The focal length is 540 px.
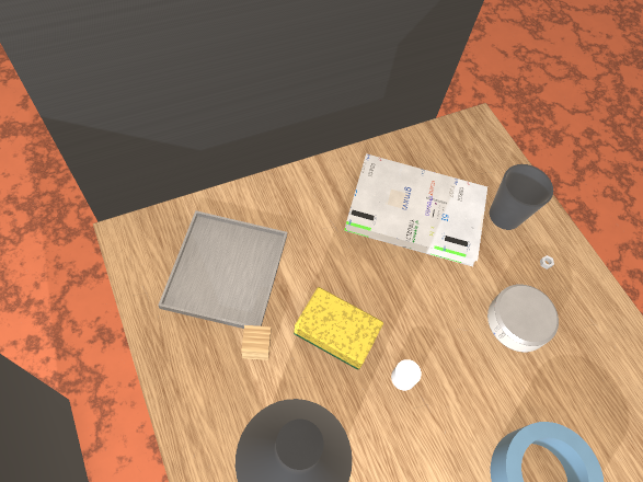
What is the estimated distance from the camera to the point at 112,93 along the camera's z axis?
70.4 cm

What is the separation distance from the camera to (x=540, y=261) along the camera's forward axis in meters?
0.78

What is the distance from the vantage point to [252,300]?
0.71 meters

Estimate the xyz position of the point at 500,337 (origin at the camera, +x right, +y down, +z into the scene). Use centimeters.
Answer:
(23.3, 12.6, 70.6)

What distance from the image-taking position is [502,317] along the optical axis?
69.5 cm

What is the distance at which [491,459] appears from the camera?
646mm

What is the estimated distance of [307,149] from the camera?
3.288ft

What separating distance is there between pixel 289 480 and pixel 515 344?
42.9 centimetres

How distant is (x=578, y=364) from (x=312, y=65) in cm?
56.4

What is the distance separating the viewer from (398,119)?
1.05 meters

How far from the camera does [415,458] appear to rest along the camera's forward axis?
0.64 m

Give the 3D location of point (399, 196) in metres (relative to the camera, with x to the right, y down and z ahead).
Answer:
(0.113, -0.065, 0.787)

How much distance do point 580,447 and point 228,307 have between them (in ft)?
1.47

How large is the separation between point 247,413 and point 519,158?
22.57 inches

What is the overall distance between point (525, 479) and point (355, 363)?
239 millimetres

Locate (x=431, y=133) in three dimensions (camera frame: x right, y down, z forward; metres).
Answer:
(0.178, -0.175, 0.875)

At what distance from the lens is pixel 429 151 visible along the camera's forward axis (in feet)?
2.81

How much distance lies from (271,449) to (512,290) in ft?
1.50
